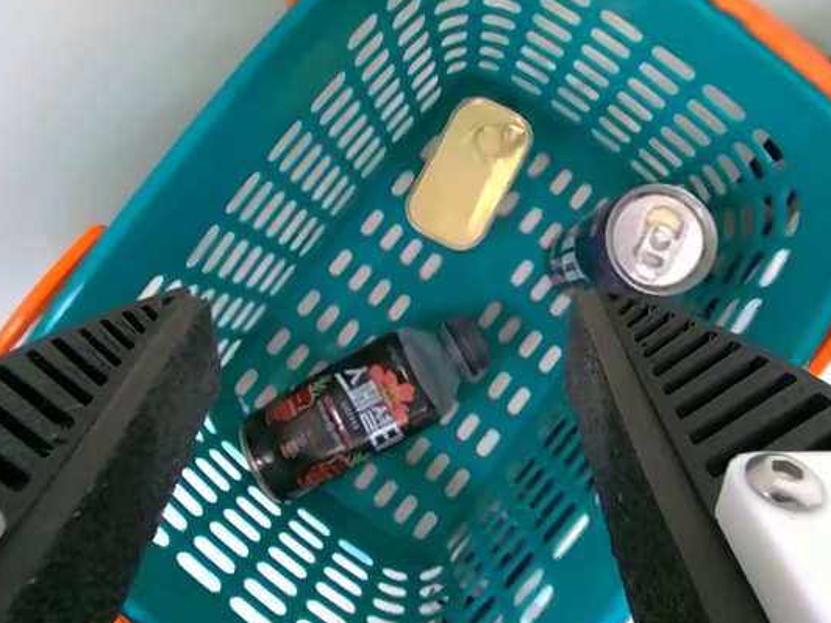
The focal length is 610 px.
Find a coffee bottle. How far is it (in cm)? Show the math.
Position in the image: (345, 417)
Endpoints: (250, 466), (480, 339)
Size in the image = sqrt((480 - 250)^2 + (466 - 339)^2) = 263 px
Real size: about 16.1 cm
Depth = focal length * real size / size in the image = 610 * 16.1 / 263 = 37.3 cm
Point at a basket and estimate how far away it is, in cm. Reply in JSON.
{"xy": [139, 220], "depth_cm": 24.6}
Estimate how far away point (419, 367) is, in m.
0.37
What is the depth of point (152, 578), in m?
0.27
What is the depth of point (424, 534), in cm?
42.8
